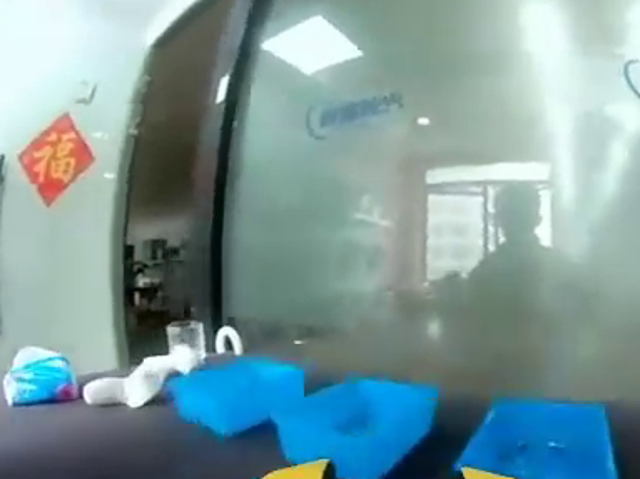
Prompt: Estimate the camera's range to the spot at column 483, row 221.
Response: Approx. 20.4 in

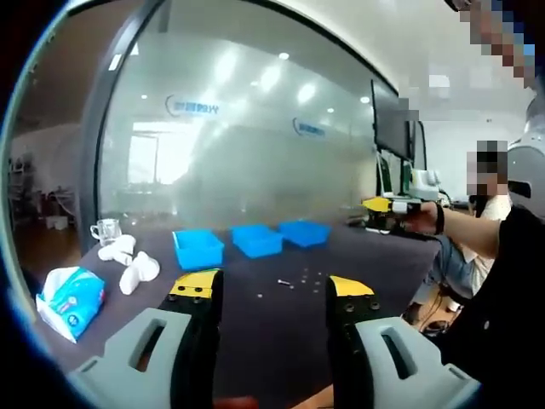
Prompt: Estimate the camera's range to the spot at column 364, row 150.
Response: Approx. 49.9 in

